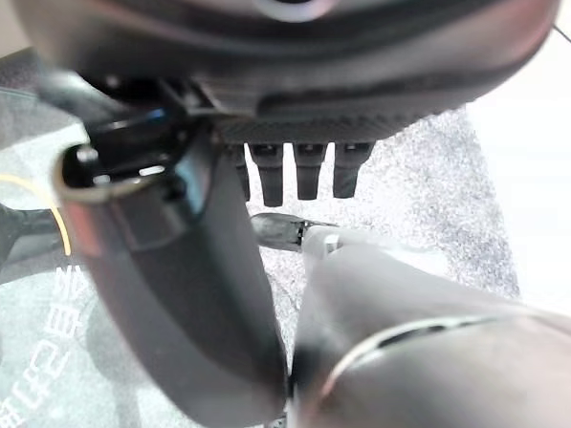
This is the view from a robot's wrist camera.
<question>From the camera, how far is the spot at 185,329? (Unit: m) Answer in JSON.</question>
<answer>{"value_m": 0.06}</answer>
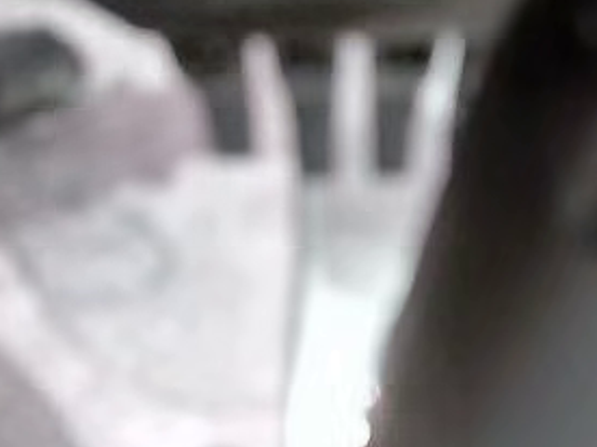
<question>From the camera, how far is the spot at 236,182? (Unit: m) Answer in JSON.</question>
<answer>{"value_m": 0.57}</answer>
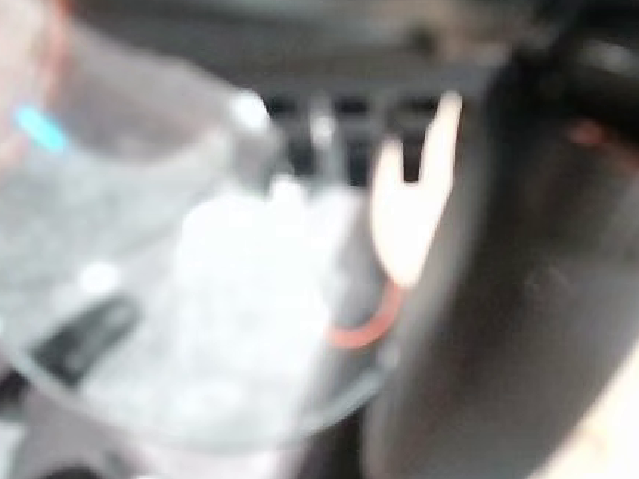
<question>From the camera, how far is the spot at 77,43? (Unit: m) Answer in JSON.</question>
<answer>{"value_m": 0.24}</answer>
